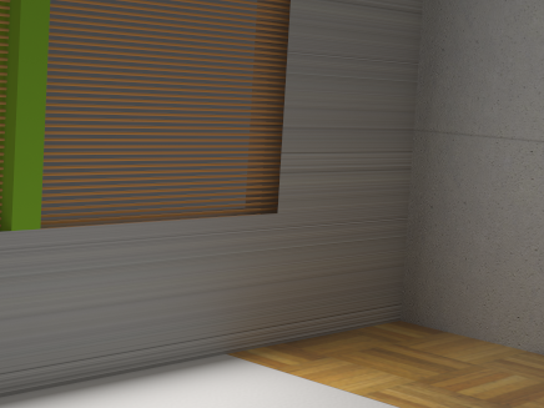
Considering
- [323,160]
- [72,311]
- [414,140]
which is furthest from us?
[414,140]

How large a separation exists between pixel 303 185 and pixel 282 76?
56 centimetres

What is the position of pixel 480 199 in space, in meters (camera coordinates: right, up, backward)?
(1.12, 0.03, -5.90)

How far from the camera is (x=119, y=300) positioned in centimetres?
478

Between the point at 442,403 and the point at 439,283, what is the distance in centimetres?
149

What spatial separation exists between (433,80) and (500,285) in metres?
1.18

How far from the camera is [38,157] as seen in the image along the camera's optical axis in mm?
4382

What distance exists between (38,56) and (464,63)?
254 cm

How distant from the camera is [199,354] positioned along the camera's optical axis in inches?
203

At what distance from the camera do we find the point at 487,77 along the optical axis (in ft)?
19.2

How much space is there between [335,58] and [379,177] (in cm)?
76

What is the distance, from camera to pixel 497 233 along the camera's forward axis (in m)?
5.84

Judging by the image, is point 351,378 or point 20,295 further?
point 351,378

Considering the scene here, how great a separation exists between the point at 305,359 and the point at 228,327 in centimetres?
39

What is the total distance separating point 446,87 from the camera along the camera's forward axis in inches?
237

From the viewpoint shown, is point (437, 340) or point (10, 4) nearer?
point (10, 4)

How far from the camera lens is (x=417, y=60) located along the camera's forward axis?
6.13 m

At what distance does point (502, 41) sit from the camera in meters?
5.77

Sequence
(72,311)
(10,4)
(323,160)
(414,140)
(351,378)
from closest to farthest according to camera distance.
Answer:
(10,4) → (72,311) → (351,378) → (323,160) → (414,140)

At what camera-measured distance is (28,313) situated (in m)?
4.44

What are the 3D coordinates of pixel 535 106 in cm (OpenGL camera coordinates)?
(135, 50, -565)

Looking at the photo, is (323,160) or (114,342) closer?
(114,342)

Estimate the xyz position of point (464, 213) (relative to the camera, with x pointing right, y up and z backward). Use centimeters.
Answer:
(104, -5, -598)
